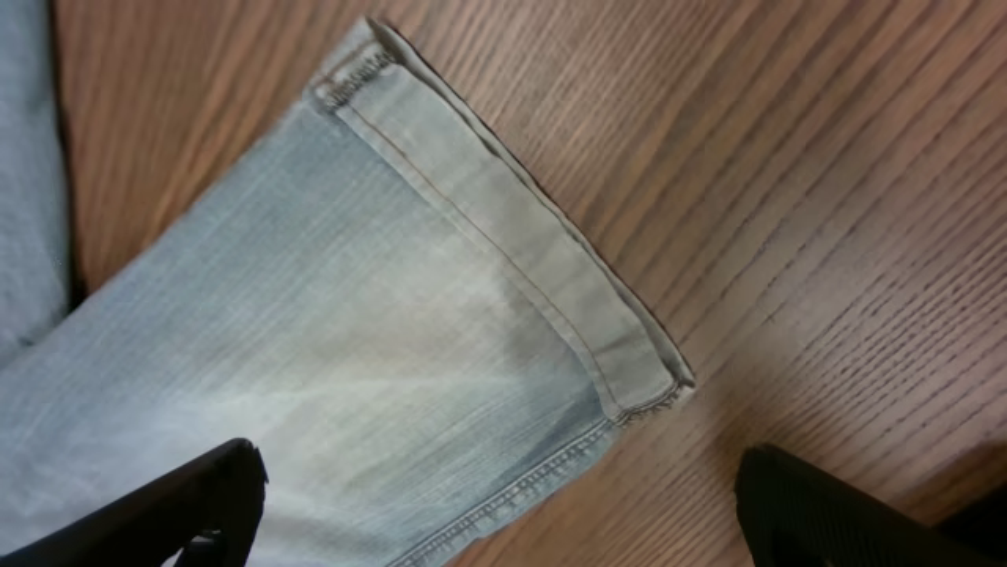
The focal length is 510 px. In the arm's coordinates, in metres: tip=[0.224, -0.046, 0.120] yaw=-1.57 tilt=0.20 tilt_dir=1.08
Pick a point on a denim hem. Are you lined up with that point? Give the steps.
Denim hem: pixel (575, 457)
Spot straight below the gripper: (555, 266)
Error right in the image ≈ 0.014 m
Error up in the image ≈ -0.093 m
Image right, in the arm's axes = (cos(yaw), sin(yaw)) = (cos(-1.57), sin(-1.57)) = (0.001, -1.000)
Image up, in the arm's axes = (-sin(yaw), cos(yaw)) = (1.000, 0.001)
Move = error right · image right + error up · image up = 0.014 · (0.001, -1.000) + (-0.093) · (1.000, 0.001) = (-0.093, -0.014) m
Goal = tip + move = (0.224, -0.046) + (-0.093, -0.014) = (0.131, -0.060) m
Distance to move = √((-0.093)² + (-0.014)²) = 0.094 m
Lined up (within 0.02 m)? 0.094 ≥ 0.02, so no
